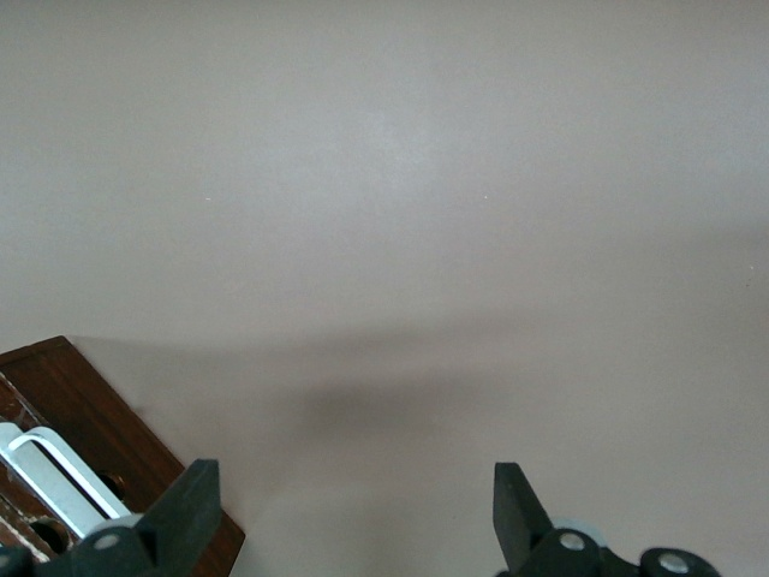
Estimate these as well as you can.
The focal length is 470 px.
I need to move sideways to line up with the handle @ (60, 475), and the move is 29.7 centimetres left.
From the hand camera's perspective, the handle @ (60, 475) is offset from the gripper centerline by 16.3 centimetres down.
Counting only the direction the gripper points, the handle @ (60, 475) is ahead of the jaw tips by 25.4 centimetres.
